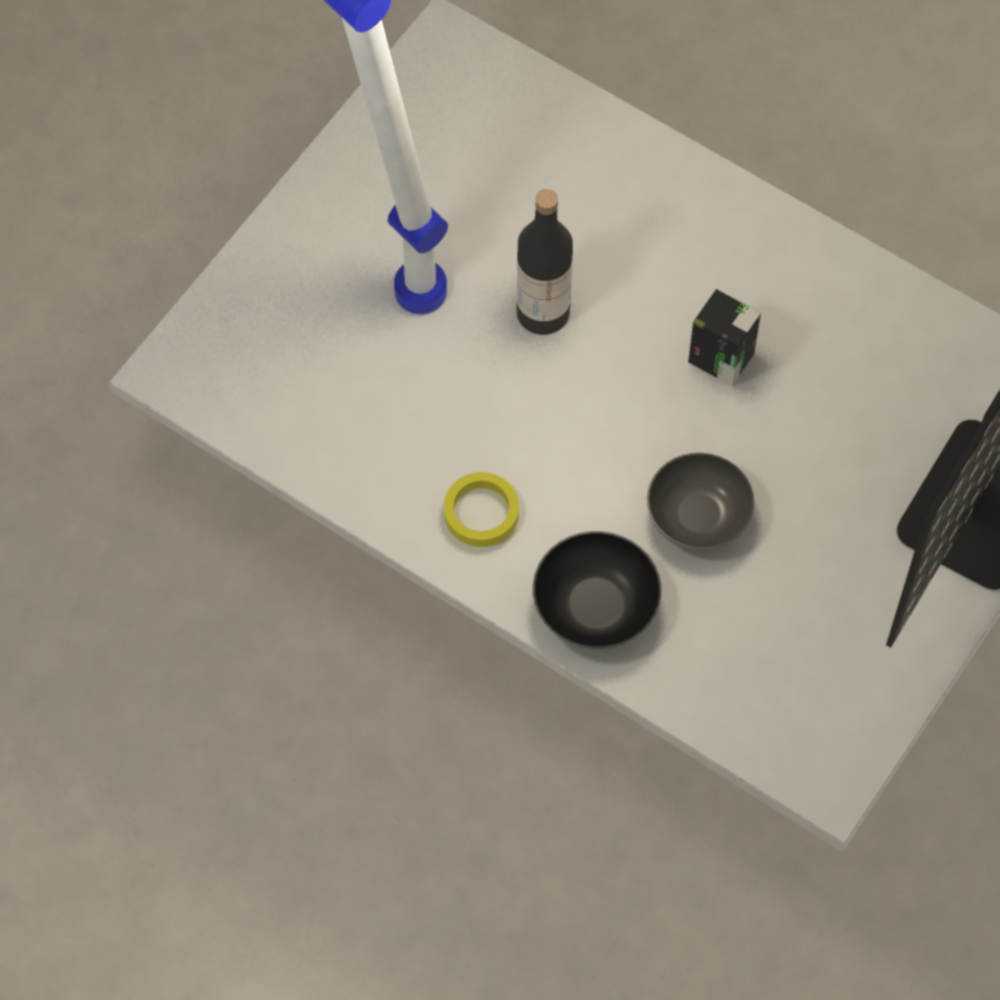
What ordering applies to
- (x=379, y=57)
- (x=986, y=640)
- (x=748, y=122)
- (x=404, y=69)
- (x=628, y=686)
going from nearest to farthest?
(x=379, y=57) → (x=628, y=686) → (x=404, y=69) → (x=986, y=640) → (x=748, y=122)

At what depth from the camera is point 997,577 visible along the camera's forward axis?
394.8 cm

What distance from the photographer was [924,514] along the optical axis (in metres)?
3.989

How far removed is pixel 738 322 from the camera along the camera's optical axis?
3.998 metres

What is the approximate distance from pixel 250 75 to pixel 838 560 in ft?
5.408

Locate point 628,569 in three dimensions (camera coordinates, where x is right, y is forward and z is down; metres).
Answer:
(0.173, 3.947, 0.094)

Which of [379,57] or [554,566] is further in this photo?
[554,566]

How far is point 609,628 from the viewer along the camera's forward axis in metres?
3.920

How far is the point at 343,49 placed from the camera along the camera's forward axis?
511.1 cm

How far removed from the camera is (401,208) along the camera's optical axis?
3902 millimetres

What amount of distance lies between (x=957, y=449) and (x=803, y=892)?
2.611 ft

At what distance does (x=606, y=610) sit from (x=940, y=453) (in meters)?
0.520

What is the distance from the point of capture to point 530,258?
12.970ft

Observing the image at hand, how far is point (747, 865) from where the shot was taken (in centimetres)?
445.5

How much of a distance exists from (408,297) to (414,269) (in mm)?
66

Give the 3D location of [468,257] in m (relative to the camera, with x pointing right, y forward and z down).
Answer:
(-0.045, 4.178, -0.346)

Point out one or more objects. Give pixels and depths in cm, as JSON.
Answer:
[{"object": "bottle", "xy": [544, 269], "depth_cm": 396.0}, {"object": "bowl", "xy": [700, 501], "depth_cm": 400.4}]

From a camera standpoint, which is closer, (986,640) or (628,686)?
(628,686)
